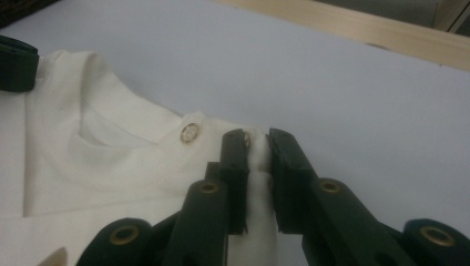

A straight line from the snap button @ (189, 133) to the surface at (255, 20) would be 0.172 meters long.
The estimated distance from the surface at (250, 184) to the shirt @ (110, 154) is 0.089 meters.
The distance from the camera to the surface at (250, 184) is 0.088 meters.
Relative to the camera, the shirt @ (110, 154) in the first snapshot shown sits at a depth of 0.135 meters.
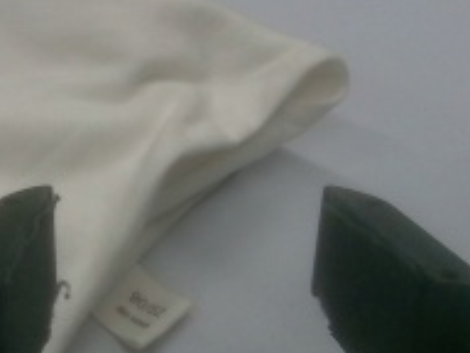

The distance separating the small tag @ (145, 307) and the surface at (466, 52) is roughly 0.211 meters.
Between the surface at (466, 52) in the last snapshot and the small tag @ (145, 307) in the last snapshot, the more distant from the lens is the surface at (466, 52) in the last snapshot.
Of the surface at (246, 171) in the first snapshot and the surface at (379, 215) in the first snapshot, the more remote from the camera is the surface at (379, 215) in the first snapshot.
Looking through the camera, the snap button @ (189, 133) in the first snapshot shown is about 0.132 meters away.
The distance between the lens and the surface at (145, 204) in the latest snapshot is 0.152 meters.
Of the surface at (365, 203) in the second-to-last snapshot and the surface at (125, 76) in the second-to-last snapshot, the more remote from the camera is the surface at (125, 76) in the second-to-last snapshot.
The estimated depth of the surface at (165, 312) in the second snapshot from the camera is 0.158 meters.
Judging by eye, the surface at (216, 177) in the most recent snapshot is 0.178 meters from the camera.
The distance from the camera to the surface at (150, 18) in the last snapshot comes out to 0.179 meters.
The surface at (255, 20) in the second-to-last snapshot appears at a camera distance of 0.249 meters.
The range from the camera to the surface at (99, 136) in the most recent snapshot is 0.160 meters.
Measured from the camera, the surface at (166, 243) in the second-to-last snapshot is 0.060 meters away.
